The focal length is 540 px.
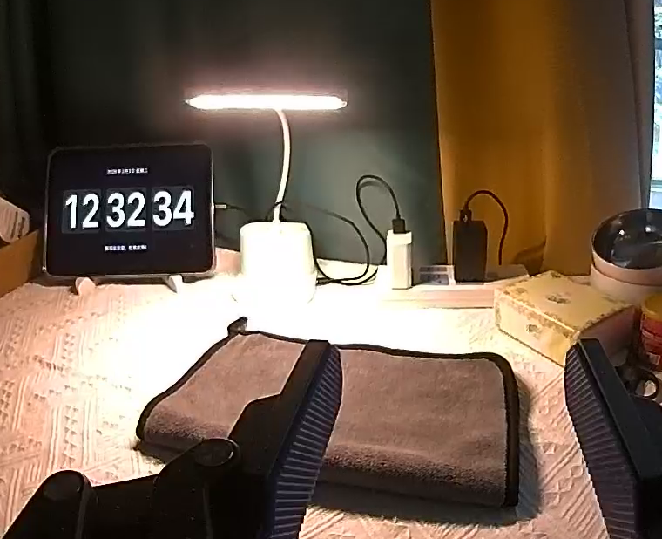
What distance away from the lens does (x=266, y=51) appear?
25.20 inches

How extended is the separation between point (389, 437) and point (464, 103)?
1.347 feet

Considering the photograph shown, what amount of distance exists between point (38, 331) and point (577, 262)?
0.68 metres

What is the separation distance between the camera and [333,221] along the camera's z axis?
713mm

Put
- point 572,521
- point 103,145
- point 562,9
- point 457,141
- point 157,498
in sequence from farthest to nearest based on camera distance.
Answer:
point 103,145 → point 457,141 → point 562,9 → point 572,521 → point 157,498

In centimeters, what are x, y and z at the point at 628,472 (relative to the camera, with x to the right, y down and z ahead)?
(4.5, 3.4, 7.1)

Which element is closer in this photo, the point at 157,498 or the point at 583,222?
the point at 157,498

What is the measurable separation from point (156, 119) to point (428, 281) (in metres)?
0.44

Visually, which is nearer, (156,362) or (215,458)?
(215,458)

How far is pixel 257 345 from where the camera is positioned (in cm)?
55.6

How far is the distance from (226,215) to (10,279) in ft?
1.11

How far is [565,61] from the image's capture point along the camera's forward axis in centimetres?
52.0

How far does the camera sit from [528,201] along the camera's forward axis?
2.059 ft

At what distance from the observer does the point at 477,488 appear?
34.0 cm

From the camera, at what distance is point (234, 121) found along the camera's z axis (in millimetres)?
708

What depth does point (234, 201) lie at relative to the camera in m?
0.76

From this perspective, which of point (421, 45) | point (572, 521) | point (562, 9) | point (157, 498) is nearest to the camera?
point (157, 498)

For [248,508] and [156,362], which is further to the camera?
[156,362]

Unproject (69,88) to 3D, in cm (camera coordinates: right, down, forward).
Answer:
(-41.7, -25.6, 72.7)

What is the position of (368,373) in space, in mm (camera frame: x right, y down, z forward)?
(33, 98, 502)

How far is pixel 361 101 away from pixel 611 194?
329 mm

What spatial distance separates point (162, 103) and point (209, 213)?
172 millimetres

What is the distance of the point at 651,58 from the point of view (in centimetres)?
49.7
